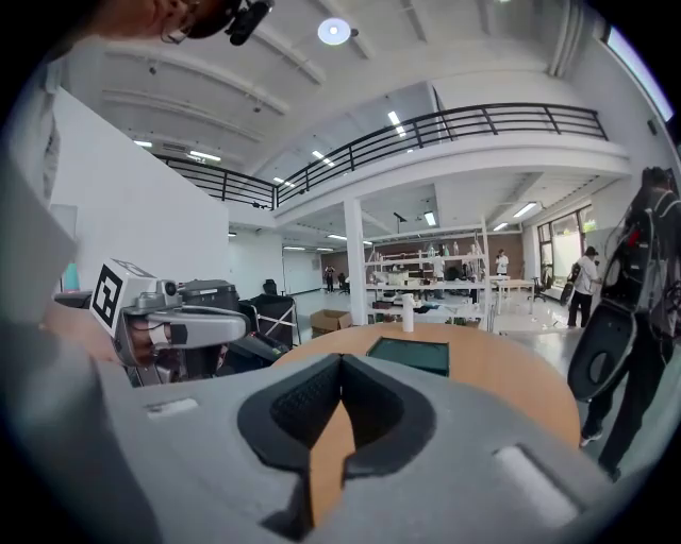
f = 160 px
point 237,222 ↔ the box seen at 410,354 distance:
4.0 m
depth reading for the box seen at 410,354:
0.4 m
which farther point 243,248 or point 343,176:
point 243,248
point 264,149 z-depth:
4.2 m
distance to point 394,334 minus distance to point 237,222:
-2.4 m
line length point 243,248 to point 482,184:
5.9 m
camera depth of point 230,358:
0.6 m
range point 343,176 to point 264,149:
3.8 m
